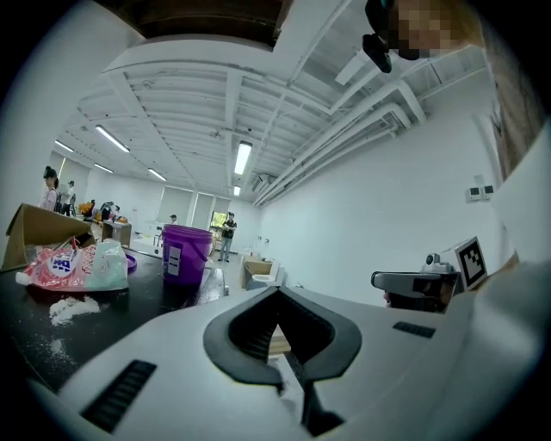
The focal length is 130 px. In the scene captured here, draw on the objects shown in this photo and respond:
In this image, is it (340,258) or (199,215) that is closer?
(340,258)

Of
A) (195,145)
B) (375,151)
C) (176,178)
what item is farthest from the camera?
(176,178)

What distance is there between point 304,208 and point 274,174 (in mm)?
1438

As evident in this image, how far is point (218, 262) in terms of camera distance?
3.943 metres

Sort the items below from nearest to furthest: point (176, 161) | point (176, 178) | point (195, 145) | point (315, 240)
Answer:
point (315, 240), point (195, 145), point (176, 161), point (176, 178)

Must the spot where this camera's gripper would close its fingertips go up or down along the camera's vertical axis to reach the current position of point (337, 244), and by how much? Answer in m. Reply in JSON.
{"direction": "down", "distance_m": 0.208}

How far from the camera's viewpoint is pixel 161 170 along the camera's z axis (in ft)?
10.922

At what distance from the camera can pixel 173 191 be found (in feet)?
11.590

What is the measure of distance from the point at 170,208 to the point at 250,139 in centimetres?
354.5

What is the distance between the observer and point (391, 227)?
96.6 centimetres

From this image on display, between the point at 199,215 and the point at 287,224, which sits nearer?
the point at 287,224

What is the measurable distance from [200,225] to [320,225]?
365.3 cm

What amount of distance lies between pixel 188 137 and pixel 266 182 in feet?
6.755

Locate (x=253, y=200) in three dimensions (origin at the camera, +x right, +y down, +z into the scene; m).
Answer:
(-0.769, -0.833, 4.554)

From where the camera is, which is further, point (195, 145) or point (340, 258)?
point (195, 145)

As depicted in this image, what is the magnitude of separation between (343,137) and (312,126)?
58.6cm

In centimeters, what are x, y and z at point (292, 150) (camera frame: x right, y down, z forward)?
(31.3, -135.2, 220.9)

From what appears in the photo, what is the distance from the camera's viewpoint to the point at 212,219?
4.005 m

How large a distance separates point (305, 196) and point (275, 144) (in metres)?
1.127

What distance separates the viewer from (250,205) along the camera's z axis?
4462mm

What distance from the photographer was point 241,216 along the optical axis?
4.347 metres

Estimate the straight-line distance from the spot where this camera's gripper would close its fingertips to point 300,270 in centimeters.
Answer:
228.6

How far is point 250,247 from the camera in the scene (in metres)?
4.475

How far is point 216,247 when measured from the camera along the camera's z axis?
4340mm

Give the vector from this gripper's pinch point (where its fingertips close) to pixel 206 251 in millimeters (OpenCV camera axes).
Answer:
(-224, 32, 268)

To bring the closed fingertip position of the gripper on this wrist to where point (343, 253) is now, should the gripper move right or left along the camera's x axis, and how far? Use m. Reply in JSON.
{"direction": "right", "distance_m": 0.819}

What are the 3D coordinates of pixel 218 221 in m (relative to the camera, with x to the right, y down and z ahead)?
(-1.849, -0.064, 4.050)
